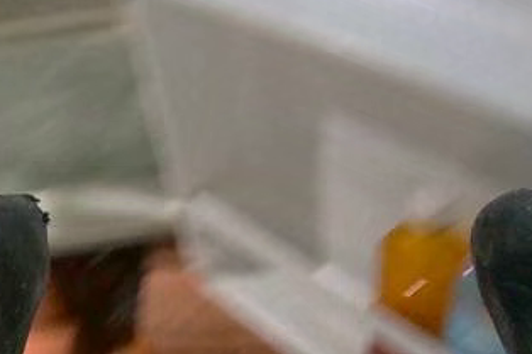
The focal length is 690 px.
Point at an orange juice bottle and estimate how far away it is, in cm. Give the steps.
Position in the image: (424, 251)
Opposite edges: (402, 316), (435, 215)
Span in the image = √((435 - 402)² + (316 - 215)²) = 106 px
True span ≈ 8.0 cm
Distance = focal length · true span / span in the image = 690 · 8.0 / 106 = 52.1 cm
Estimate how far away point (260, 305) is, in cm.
66.3
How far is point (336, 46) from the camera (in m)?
0.408
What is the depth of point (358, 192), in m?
0.575
